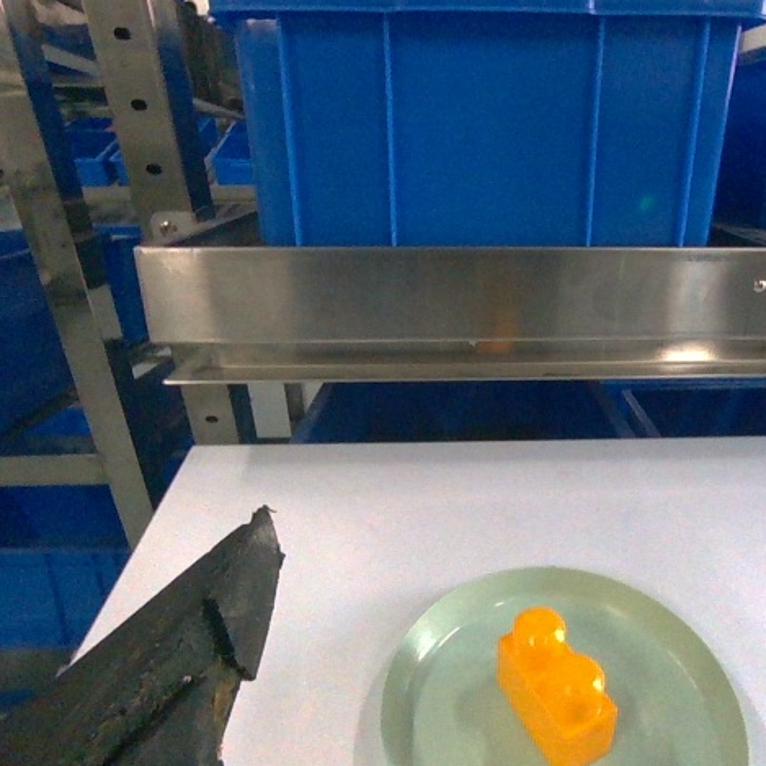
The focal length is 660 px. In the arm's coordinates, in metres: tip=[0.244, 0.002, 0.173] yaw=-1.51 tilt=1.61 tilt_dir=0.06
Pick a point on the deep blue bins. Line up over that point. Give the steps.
Deep blue bins: at (489, 126)
Going straight down, the gripper lands: below the picture
Gap right in the picture: about 0.001 m
Gap up in the picture: about 0.381 m
Picture right, in the arm's axes = (cos(yaw), sin(yaw)) = (cos(-1.51), sin(-1.51)) = (0.061, -0.998)
Picture up, in the arm's axes = (-sin(yaw), cos(yaw)) = (0.998, 0.061)
Move = gap right * picture right + gap up * picture up = 0.001 * (0.061, -0.998) + 0.381 * (0.998, 0.061) = (0.380, 0.022) m
Goal = tip + move = (0.244, 0.002) + (0.380, 0.022) = (0.624, 0.024) m
Length of the move = sqrt(0.380^2 + 0.022^2) = 0.381 m
Lined up before the move (within 0.02 m)? 0.381 >= 0.02, so no
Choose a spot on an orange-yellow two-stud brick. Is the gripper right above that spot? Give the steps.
Orange-yellow two-stud brick: at (557, 688)
Going straight down, the gripper lands: below the picture
Gap right in the picture: about 0.030 m
Gap up in the picture: about 0.124 m
Picture right, in the arm's axes = (cos(yaw), sin(yaw)) = (cos(-1.51), sin(-1.51)) = (0.061, -0.998)
Picture up, in the arm's axes = (-sin(yaw), cos(yaw)) = (0.998, 0.061)
Move = gap right * picture right + gap up * picture up = 0.030 * (0.061, -0.998) + 0.124 * (0.998, 0.061) = (0.126, -0.022) m
Goal = tip + move = (0.244, 0.002) + (0.126, -0.022) = (0.370, -0.020) m
Length of the move = sqrt(0.126^2 + (-0.022)^2) = 0.128 m
Lined up (within 0.02 m)? 0.128 >= 0.02, so no
